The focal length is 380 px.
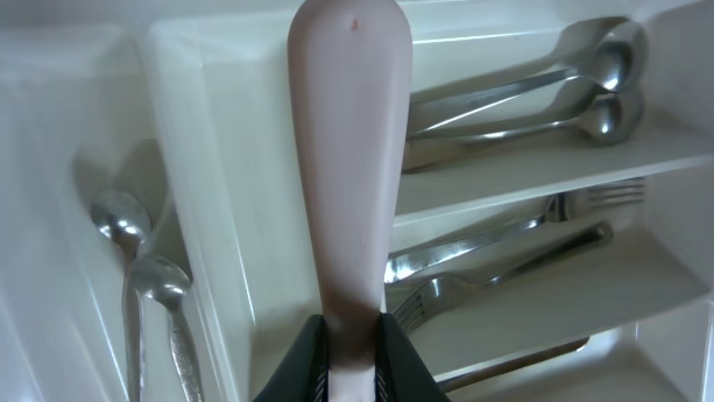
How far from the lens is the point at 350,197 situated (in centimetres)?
8.1

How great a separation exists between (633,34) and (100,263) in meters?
0.348

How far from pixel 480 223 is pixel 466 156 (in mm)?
50

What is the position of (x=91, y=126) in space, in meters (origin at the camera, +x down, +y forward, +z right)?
(-0.037, 0.187, -0.133)

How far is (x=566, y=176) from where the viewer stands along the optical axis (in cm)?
21.4

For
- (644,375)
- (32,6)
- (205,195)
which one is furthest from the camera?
(644,375)

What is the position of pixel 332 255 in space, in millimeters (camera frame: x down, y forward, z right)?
(12, 86, -6)

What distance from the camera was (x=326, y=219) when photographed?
0.271 feet

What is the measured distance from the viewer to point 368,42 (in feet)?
0.227

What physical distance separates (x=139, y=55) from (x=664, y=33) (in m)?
0.308

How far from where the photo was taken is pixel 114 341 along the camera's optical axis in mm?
216

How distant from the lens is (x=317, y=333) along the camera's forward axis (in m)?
0.080

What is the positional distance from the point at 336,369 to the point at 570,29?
0.247 metres

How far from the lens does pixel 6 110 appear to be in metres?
0.170

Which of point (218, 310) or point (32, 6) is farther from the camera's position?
point (218, 310)

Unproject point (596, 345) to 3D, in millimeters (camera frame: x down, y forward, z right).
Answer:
(119, 310, 198)

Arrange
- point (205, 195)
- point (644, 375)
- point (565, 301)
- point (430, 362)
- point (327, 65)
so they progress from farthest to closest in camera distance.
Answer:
point (644, 375), point (565, 301), point (430, 362), point (205, 195), point (327, 65)

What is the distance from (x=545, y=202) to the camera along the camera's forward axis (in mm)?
262

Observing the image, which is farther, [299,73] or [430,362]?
[430,362]

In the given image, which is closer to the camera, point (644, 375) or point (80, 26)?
point (80, 26)

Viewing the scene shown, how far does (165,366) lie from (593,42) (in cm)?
33.3

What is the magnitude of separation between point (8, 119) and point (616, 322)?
359 millimetres

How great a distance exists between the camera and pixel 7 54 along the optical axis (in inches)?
5.81
